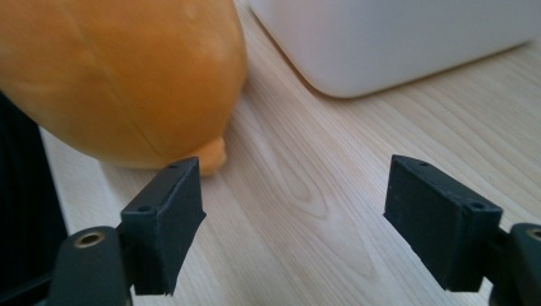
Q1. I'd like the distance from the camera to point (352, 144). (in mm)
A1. Around 182 mm

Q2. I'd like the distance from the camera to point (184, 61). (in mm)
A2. Around 108 mm

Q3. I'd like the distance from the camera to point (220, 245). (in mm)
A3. Around 143 mm

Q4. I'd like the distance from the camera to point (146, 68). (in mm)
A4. Around 100 mm

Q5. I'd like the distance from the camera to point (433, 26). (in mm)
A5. Around 175 mm

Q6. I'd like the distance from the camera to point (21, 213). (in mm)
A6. Around 154 mm

